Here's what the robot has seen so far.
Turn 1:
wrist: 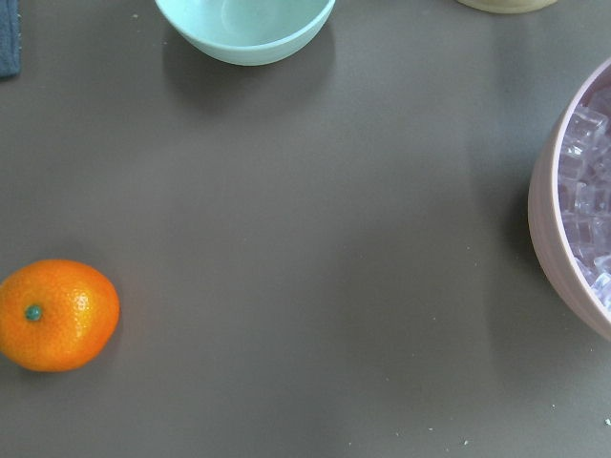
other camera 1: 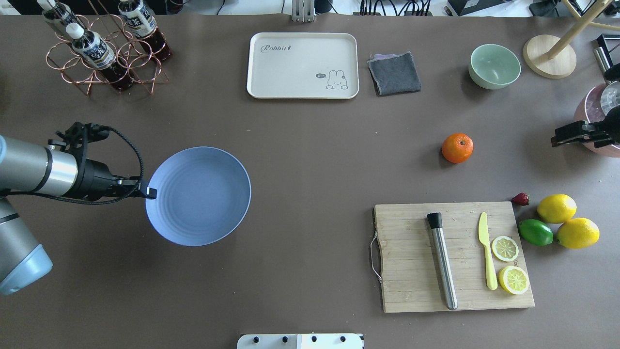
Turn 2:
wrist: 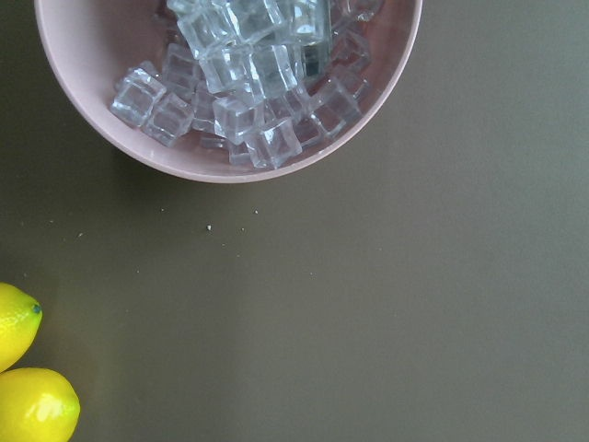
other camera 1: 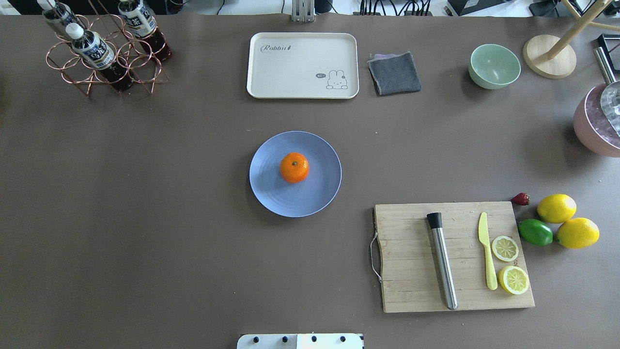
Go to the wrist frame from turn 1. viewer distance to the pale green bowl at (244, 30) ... 354 mm
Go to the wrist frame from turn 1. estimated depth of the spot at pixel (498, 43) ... 349 mm
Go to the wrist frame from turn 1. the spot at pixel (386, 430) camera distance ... 301 mm
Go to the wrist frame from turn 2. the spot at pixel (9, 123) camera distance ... 323 mm
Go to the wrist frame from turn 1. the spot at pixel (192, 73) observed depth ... 349 mm
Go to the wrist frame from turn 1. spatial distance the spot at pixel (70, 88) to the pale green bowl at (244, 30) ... 146 mm
